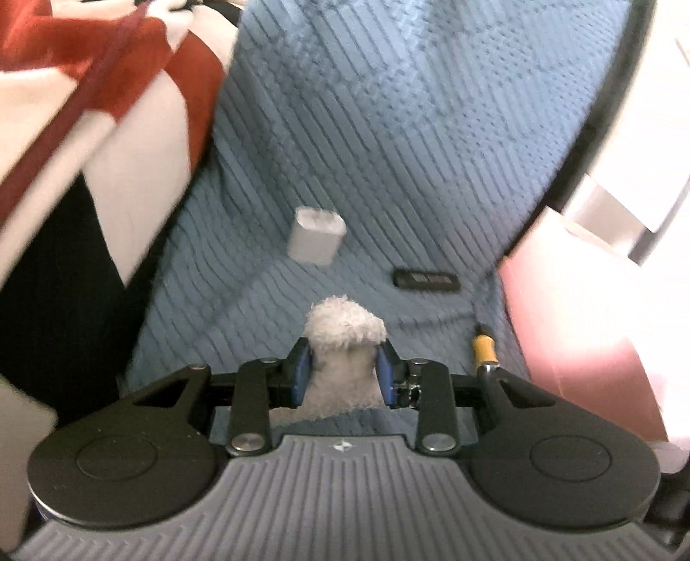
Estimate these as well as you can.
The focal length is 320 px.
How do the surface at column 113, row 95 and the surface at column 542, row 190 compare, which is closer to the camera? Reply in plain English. The surface at column 113, row 95 is nearer.
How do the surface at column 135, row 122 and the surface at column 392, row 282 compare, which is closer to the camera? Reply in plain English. The surface at column 135, row 122 is nearer.
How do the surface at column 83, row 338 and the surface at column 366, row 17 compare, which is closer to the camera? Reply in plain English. The surface at column 83, row 338 is nearer.
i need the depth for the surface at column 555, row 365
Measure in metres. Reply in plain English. Its depth is about 0.26 meters.
